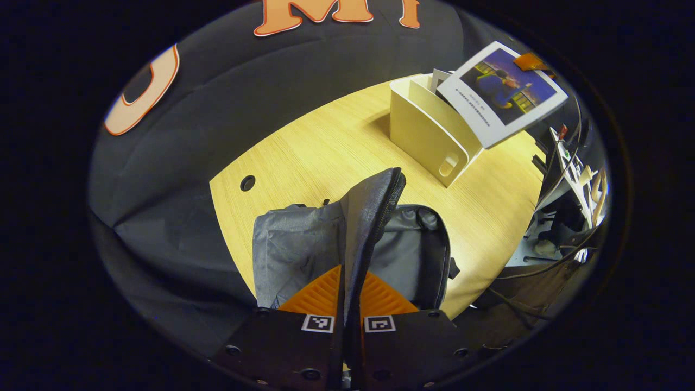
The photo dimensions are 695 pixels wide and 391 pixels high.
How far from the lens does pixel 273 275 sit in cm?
30.5

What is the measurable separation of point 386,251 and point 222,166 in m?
0.563

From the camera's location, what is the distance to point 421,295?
261mm

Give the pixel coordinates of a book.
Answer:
[502, 92]

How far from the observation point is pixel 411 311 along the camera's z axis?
0.242 ft

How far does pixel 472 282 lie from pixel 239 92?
76.9 cm

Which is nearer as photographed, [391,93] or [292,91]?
[391,93]

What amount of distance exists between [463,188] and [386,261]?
284 millimetres

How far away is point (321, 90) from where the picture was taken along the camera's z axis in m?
0.475

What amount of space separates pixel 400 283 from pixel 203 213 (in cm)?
66.5

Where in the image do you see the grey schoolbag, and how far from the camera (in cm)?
(303, 249), 32.4 cm

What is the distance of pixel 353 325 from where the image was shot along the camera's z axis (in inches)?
2.62

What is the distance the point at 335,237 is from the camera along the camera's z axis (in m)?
0.328

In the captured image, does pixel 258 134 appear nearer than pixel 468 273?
No

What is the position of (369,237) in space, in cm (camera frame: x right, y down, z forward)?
(1.6, 2.9, 11.5)

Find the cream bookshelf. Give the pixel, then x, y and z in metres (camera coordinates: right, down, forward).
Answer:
[429,133], at (0.166, -0.151, 0.296)

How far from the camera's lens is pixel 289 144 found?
0.479 m

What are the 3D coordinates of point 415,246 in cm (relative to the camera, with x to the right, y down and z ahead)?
(13.7, 10.6, 31.2)

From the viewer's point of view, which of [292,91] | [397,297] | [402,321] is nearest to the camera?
[402,321]

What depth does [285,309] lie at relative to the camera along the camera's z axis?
7.5cm
